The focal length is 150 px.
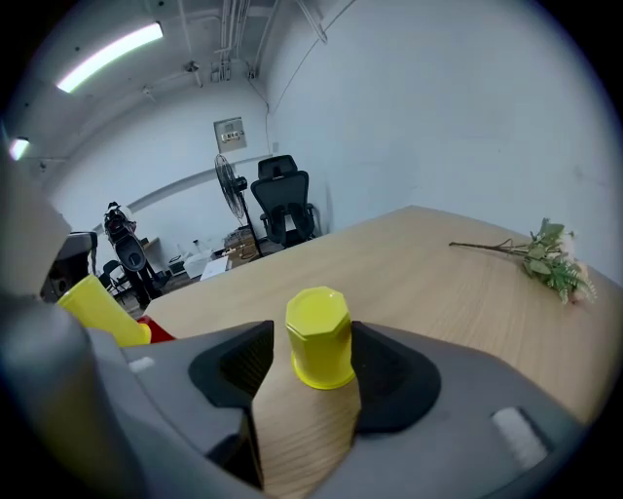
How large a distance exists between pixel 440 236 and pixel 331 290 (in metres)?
0.365

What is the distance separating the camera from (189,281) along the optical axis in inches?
76.16

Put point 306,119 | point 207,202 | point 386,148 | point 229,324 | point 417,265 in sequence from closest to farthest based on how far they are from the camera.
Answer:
point 229,324 < point 417,265 < point 386,148 < point 306,119 < point 207,202

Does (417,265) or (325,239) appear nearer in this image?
(417,265)

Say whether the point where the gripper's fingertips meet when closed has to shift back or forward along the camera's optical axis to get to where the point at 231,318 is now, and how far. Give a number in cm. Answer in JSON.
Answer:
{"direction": "forward", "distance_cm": 9.3}

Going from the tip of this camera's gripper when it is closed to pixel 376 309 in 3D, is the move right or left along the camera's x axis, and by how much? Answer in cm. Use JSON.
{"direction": "right", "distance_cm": 9.1}

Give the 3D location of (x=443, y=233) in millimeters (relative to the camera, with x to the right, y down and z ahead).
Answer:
(348, -44, 310)

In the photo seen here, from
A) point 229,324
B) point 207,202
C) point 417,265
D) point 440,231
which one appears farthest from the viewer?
point 207,202

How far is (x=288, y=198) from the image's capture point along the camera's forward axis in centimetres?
132.5

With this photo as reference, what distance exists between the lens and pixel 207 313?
0.214 meters

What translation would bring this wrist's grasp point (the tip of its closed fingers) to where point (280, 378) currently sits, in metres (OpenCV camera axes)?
(-0.023, 0.075, 0.011)

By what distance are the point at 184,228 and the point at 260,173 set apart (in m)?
1.931

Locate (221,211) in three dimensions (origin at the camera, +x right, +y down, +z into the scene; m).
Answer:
(-1.522, -0.661, 2.229)

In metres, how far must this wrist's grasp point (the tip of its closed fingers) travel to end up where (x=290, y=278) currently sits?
0.168

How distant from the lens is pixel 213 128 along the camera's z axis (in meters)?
1.653

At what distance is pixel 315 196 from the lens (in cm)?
159.9

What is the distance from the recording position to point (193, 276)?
1989 mm

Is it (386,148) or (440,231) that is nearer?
(440,231)

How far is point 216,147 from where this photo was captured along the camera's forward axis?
5.905ft

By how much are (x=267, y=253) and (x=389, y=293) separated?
1.997 metres

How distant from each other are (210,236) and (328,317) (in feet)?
9.288

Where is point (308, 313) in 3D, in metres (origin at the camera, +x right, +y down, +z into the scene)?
(-0.002, 0.044, 0.098)

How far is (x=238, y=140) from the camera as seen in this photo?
190.4 centimetres

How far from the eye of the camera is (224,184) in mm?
1421

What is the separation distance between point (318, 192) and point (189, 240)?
91.60 inches

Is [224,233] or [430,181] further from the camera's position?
[224,233]

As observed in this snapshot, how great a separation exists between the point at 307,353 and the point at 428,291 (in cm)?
19.1
